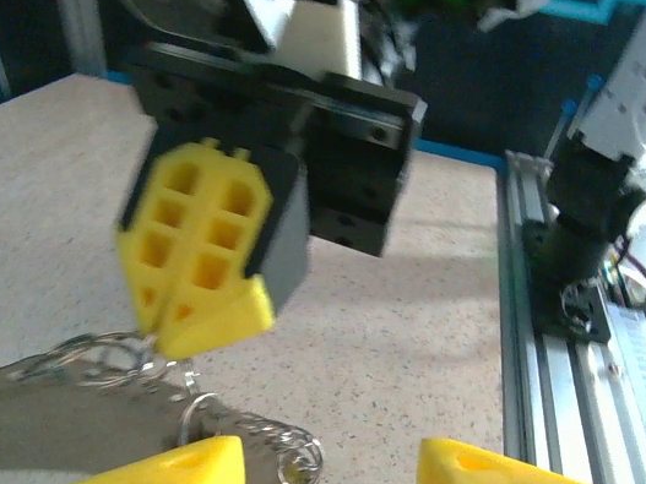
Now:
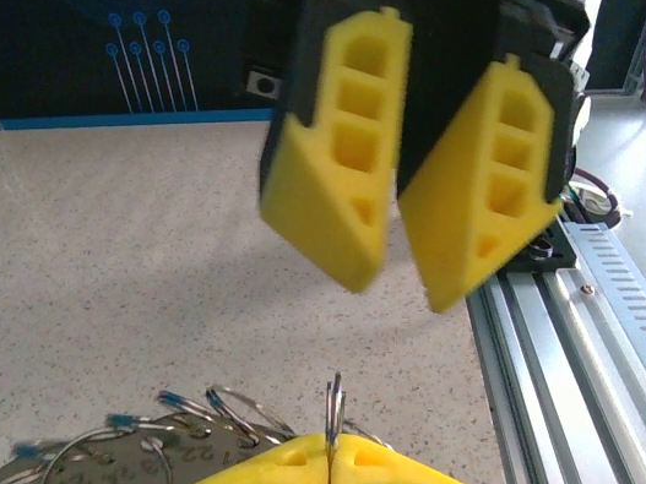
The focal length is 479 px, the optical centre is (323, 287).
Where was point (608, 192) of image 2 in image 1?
out of view
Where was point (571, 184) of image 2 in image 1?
[621, 270]
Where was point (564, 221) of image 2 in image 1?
[606, 301]
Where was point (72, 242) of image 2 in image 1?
hidden
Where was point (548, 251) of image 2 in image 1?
[586, 325]
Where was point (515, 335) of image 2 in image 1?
[539, 391]
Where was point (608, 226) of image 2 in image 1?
out of view
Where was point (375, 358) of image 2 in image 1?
[410, 378]
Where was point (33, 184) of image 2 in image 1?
[129, 138]
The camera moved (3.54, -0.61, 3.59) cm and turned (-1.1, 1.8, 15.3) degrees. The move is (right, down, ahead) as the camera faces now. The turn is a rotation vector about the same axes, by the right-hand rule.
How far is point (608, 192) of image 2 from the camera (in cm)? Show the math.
In image 1: out of view, so can't triangulate
Estimated depth ≈ 47.9 cm
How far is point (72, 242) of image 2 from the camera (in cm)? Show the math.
In image 1: hidden, so can't triangulate
Estimated depth ≈ 48.8 cm
